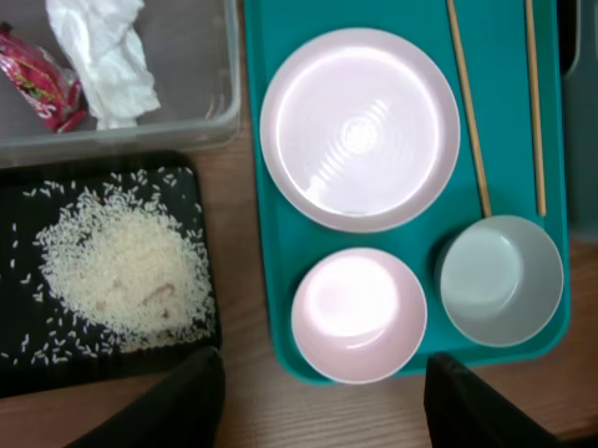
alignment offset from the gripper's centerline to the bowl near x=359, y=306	Right by 32 millimeters and down by 174 millimeters.
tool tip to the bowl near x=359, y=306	307 millimeters.
